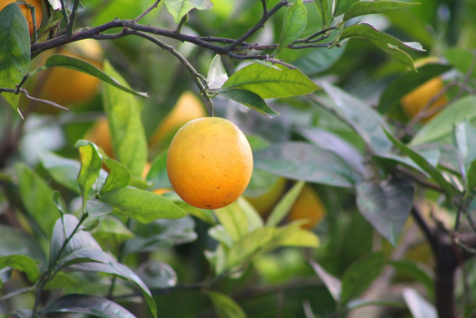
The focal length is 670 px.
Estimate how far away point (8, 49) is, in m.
0.499
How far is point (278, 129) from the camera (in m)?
0.913
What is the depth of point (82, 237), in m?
0.589
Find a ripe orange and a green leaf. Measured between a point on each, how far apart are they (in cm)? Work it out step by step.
Ripe orange: pixel (209, 163), depth ≈ 50.9 cm
Green leaf: pixel (124, 125), depth ≈ 68.4 cm
Offset across the image ≈ 10.1 cm
Depth offset = 68.4 − 50.9 = 17.5 cm
Straight-line distance = √(offset across the image² + depth offset²) = √(10.1² + 17.5²) = 20.2 cm
